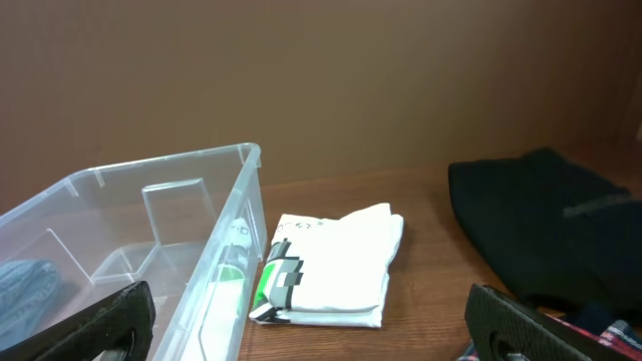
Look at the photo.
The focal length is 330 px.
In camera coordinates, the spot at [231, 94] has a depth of 56.1 cm.
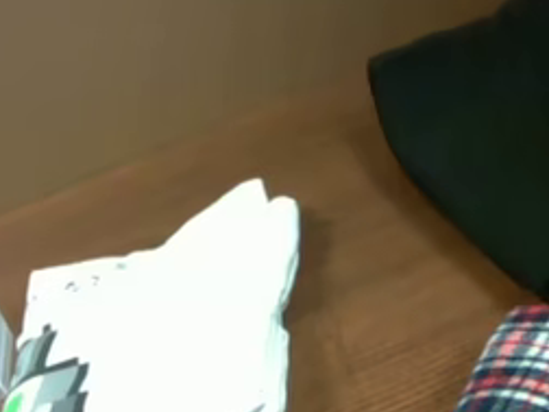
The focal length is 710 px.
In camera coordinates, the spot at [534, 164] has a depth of 34.6 cm.
